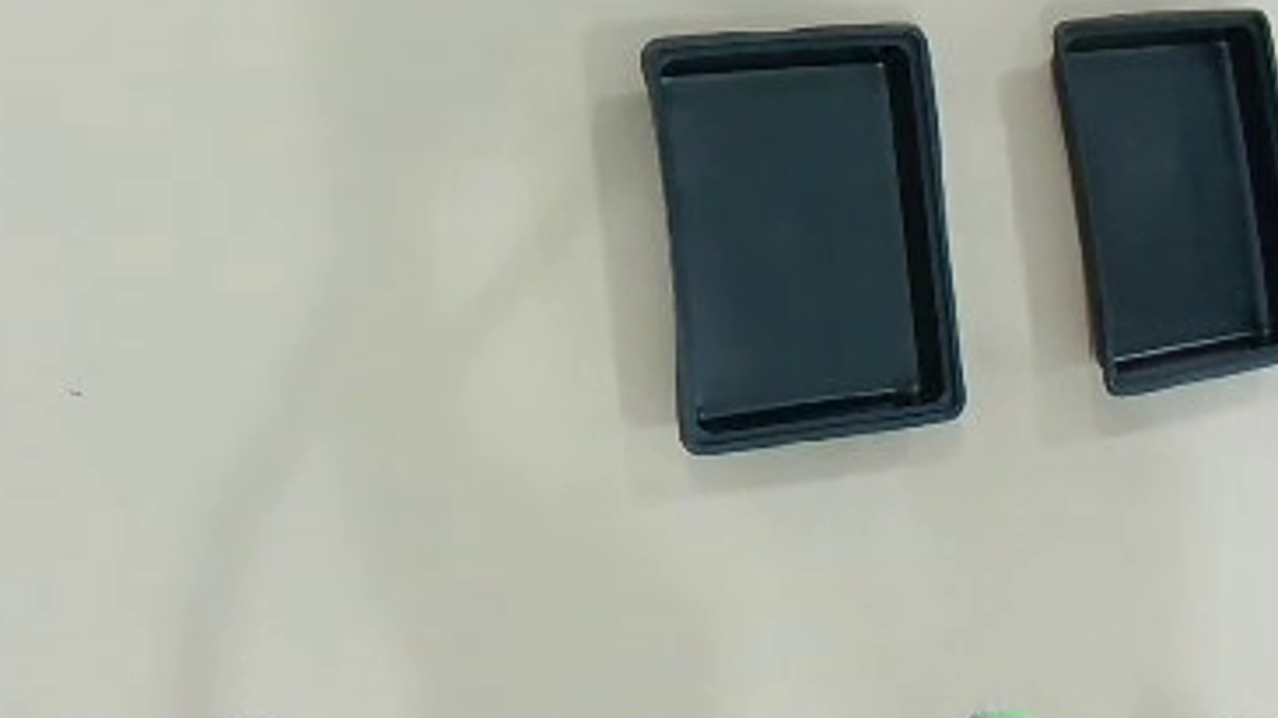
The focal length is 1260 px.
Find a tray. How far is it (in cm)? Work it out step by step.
Position in the image: (796, 134)
Edges: (785, 32), (823, 436)
Span in pixels = sqrt((823 - 785)^2 + (436 - 32)^2) = 406 px
Physical span: about 18.9 cm
Distance from the camera = focal length * physical span / span in pixels = 1260 * 18.9 / 406 = 58.7 cm
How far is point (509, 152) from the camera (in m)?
0.581
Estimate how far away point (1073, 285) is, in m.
0.625
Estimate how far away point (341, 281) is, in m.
0.573
